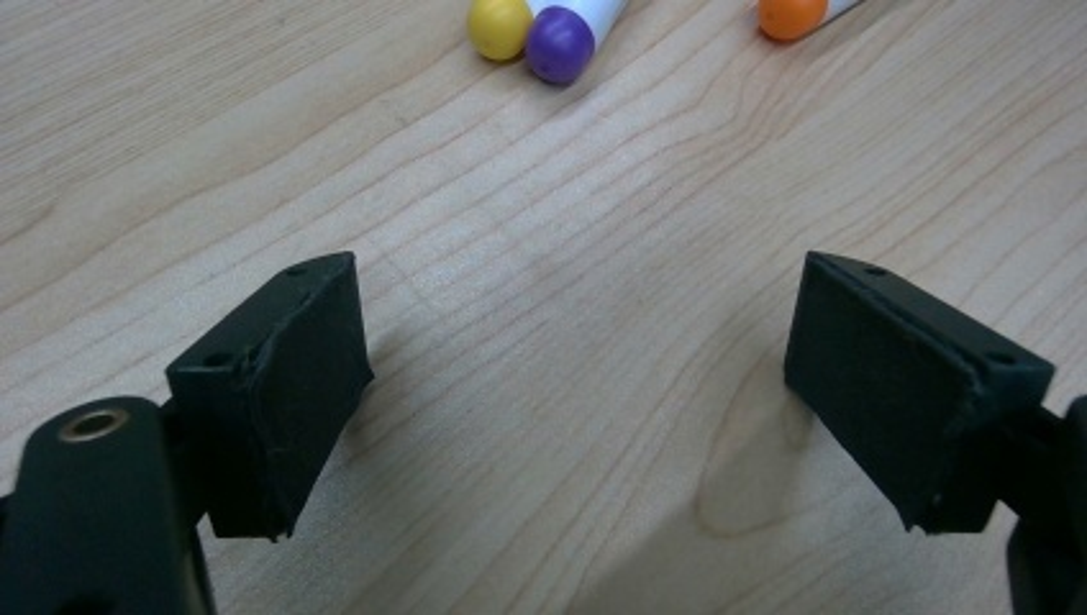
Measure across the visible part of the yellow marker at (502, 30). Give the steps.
Real size ≈ 1.3 cm
Edges: (470, 30), (526, 30)
Apparent size = 526 - 470 = 56 px
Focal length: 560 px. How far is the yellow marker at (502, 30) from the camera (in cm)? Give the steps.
Depth = focal length · real size / apparent size = 560 · 1.3 / 56 = 13.0 cm
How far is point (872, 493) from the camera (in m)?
0.093
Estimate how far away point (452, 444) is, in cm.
9.6
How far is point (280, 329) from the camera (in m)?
0.064
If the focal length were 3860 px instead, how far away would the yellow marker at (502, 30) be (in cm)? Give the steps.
Depth = focal length · real size / apparent size = 3860 · 1.3 / 56 = 89.6 cm
